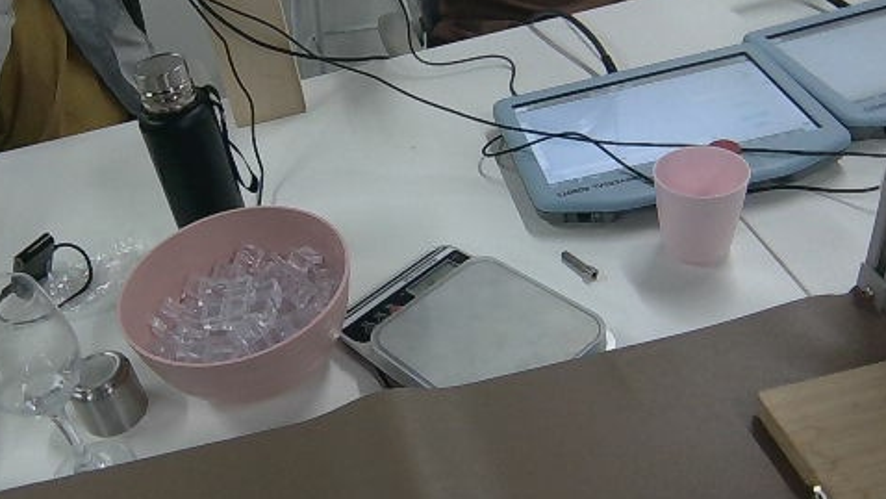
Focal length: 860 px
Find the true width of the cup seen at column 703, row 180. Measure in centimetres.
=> 6.6
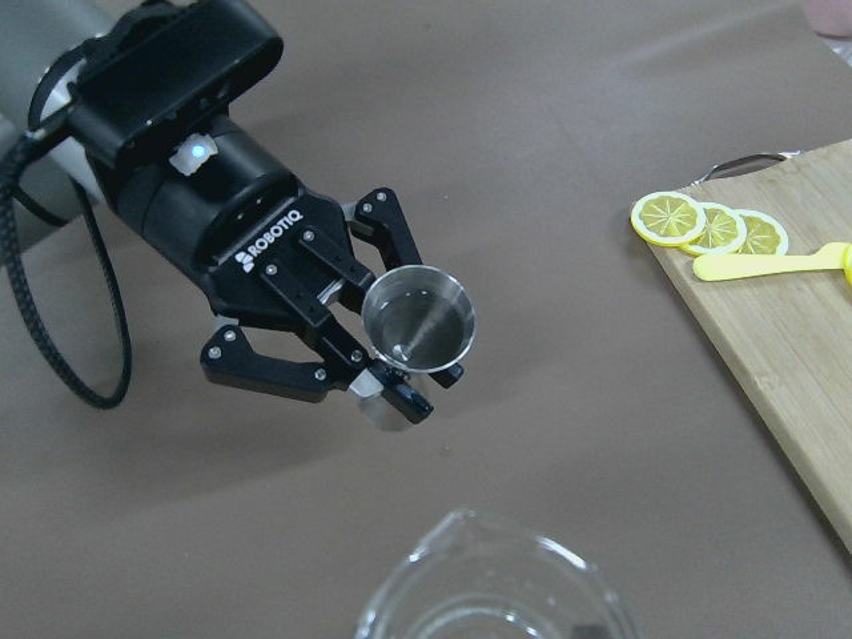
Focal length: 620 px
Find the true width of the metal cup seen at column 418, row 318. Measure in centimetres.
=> 4.8
